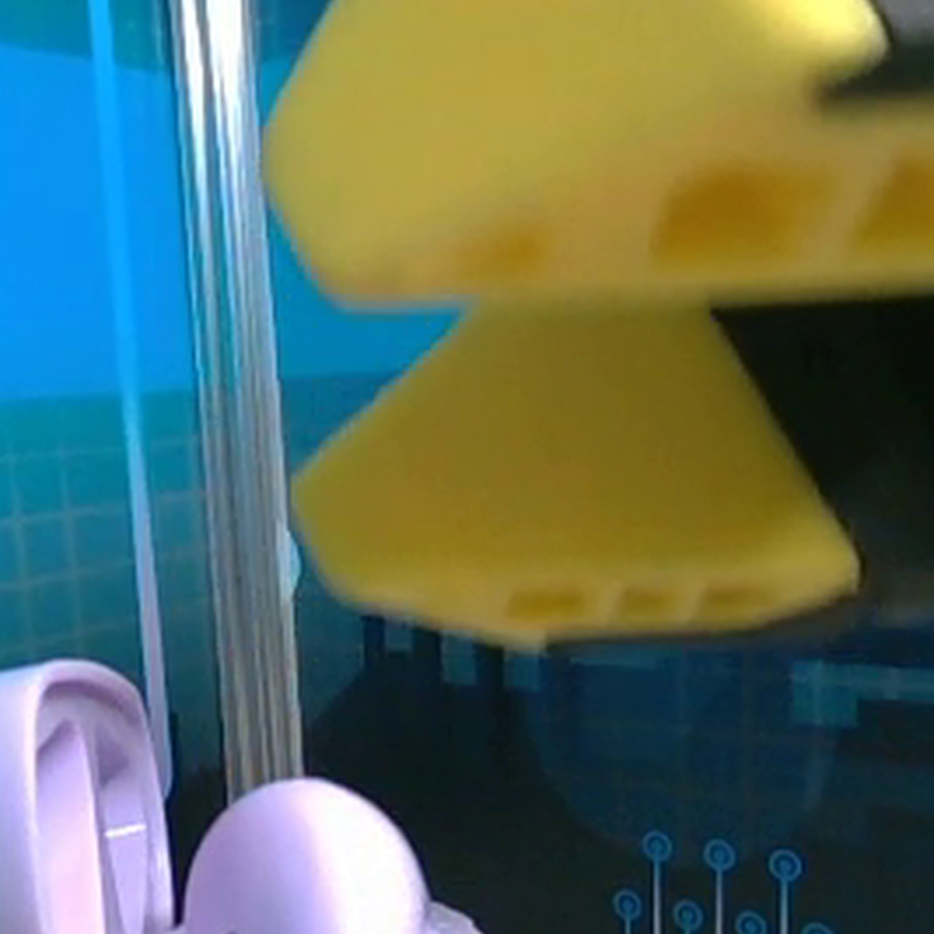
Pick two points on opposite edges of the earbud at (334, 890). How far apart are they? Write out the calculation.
Physical size ~ 1.3 cm
Opposite edges: (187, 890), (425, 890)
Apparent size = 425 - 187 = 238 px
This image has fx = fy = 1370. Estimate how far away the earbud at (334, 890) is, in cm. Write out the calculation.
Depth = focal length * physical size / apparent size = 1370 * 1.3 / 238 = 7.5 cm
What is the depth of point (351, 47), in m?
0.088
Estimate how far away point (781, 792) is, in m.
0.732
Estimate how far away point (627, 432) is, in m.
0.155
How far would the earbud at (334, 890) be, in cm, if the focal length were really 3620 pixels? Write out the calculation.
Depth = focal length * physical size / apparent size = 3620 * 1.3 / 238 = 19.8 cm
